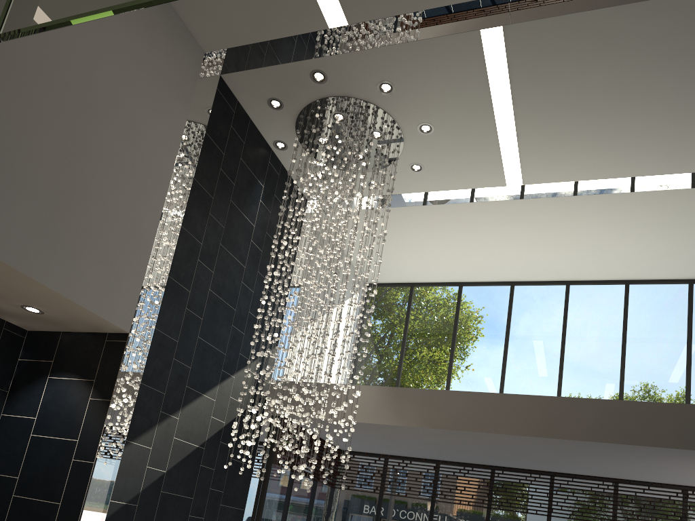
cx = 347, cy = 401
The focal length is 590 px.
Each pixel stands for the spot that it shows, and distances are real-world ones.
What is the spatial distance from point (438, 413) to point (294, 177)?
3765 millimetres

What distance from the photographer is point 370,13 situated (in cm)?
533

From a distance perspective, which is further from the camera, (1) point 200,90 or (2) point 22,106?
(1) point 200,90

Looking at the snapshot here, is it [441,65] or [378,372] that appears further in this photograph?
[378,372]

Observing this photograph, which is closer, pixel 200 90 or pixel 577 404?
pixel 200 90

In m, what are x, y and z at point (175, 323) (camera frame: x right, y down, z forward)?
(-1.74, -0.79, 5.93)

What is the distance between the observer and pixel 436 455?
29.4 feet

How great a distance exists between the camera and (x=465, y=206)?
26.1 ft

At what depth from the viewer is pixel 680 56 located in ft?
17.2

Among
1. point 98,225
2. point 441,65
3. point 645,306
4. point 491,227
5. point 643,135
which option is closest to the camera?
point 98,225

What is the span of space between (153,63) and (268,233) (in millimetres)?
2422

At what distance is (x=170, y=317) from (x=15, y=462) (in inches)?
77.3

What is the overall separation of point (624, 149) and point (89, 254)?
5.65 metres

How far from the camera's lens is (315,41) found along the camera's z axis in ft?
18.8

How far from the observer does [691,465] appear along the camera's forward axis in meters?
6.76

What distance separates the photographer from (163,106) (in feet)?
18.3

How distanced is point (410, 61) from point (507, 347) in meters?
4.89

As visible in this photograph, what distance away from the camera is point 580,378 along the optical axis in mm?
8972

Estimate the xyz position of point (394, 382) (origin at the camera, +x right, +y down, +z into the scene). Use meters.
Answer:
(0.81, -0.32, 10.04)

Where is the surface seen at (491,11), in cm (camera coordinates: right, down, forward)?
(125, -340, 511)

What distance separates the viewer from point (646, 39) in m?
5.12

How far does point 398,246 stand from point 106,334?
524 cm

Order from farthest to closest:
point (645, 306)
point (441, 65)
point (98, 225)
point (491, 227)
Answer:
point (645, 306), point (491, 227), point (441, 65), point (98, 225)
